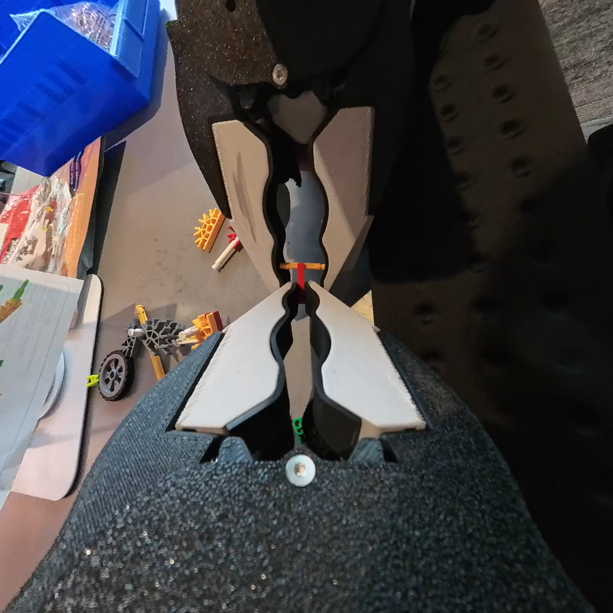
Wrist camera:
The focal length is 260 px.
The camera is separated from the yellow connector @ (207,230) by 22.3 centimeters.
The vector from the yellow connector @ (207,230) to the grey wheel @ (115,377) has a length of 15.9 centimeters.
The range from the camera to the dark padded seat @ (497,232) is 11.6 centimeters.
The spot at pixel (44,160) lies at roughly 39.5 centimeters from the camera.
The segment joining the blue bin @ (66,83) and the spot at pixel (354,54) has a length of 38.9 centimeters.
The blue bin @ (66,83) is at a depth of 29.1 centimeters.
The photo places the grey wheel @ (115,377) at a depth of 23.7 centimeters.
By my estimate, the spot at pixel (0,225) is 45.3 centimeters from the camera.
